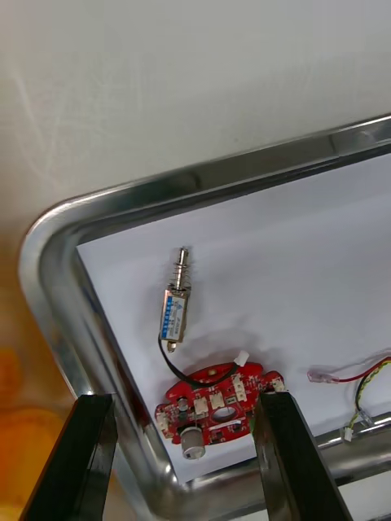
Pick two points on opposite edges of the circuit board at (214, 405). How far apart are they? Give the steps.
True size ≈ 8.8 cm
Opposite edges: (158, 424), (283, 382)
Size in pixels = √((283 − 158)² + (424 − 382)²) = 132 px
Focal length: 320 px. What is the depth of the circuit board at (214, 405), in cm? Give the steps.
Distance = focal length × true size ÷ size in pixels = 320 × 8.8 ÷ 132 = 21.3 cm
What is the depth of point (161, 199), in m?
0.145
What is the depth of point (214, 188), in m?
0.146
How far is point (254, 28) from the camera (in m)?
0.153
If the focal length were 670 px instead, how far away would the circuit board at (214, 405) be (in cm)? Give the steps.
Distance = focal length × true size ÷ size in pixels = 670 × 8.8 ÷ 132 = 44.7 cm
